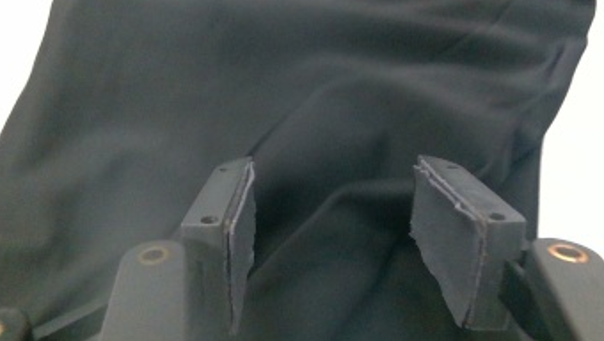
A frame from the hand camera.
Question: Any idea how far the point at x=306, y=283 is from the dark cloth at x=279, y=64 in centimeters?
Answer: 9.7 cm.

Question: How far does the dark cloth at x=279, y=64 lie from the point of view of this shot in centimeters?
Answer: 16.9 cm.

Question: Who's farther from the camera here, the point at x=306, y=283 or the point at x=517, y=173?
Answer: The point at x=517, y=173.

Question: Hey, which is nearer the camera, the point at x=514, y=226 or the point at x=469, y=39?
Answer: The point at x=514, y=226.

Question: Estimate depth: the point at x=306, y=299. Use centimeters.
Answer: 11.2 cm.

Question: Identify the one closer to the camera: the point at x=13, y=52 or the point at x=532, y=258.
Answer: The point at x=532, y=258.

